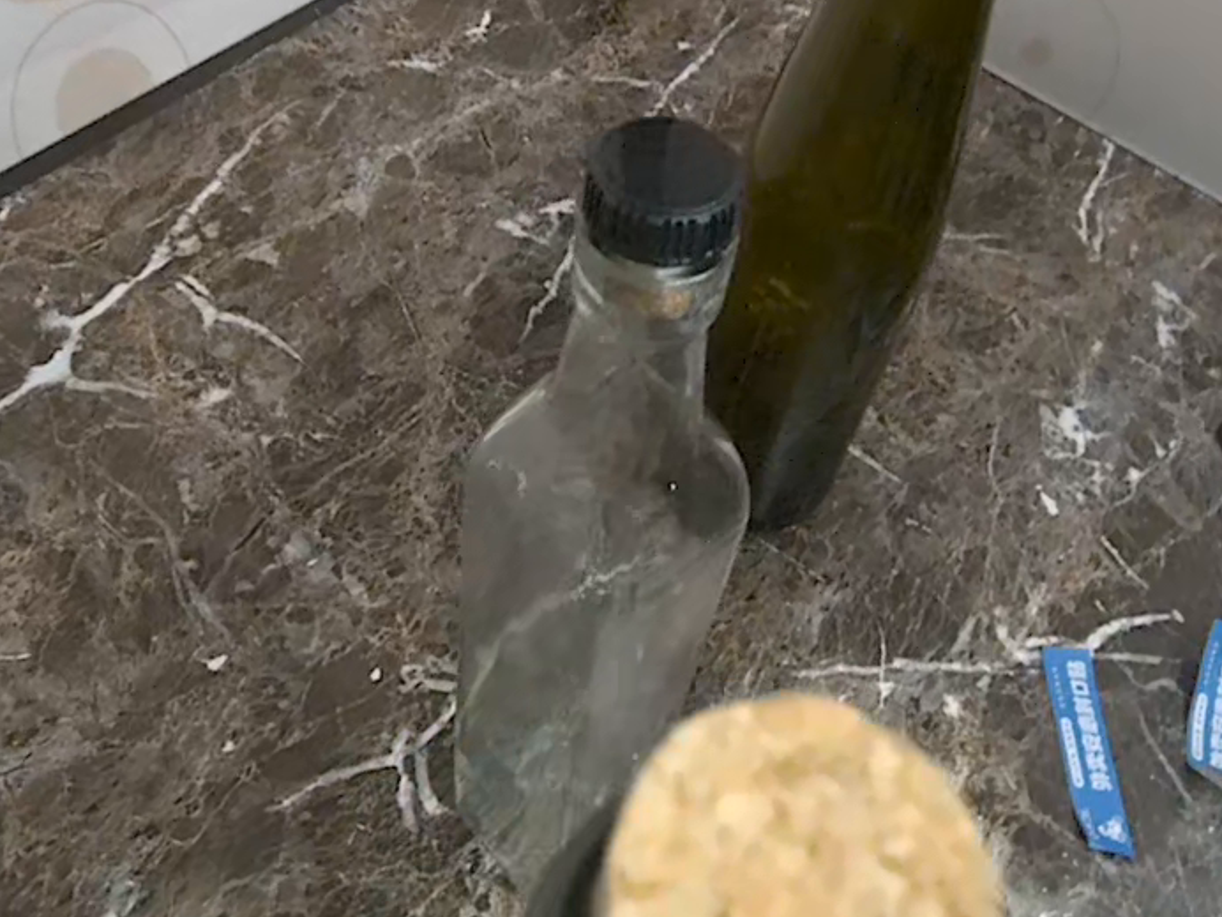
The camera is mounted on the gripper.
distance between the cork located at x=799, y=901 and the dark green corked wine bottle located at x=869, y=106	0.314 metres
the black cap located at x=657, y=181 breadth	0.027 metres
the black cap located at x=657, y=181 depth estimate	0.203 metres
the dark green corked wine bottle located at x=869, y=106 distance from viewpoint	0.350 metres
